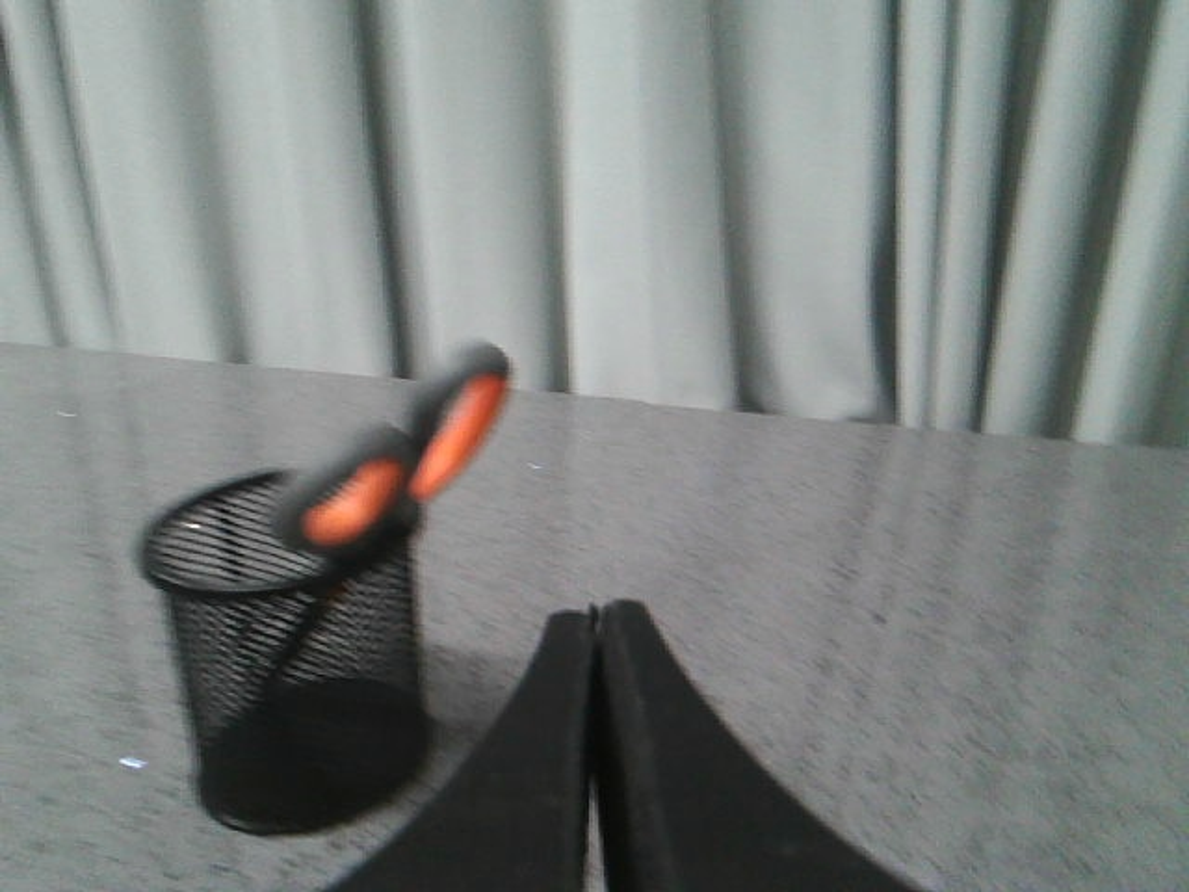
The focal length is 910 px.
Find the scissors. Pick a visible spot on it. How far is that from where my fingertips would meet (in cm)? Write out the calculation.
Where the fingertips would meet: pixel (606, 673), depth: about 11.7 cm
Scissors: pixel (357, 500), depth: about 23.1 cm
Forward = object depth - fingertip depth = 23.1 - 11.7 = 11.4 cm
Right of the fingertips: about -6.2 cm
Down from the fingertips: about -1.3 cm
Total distance = sqrt(forward^2 + right^2 + down^2) = sqrt(11.4^2 + (-6.2)^2 + (-1.3)^2) = 13.0 cm
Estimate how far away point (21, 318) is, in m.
0.841
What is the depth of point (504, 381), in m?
0.248
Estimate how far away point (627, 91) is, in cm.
60.0
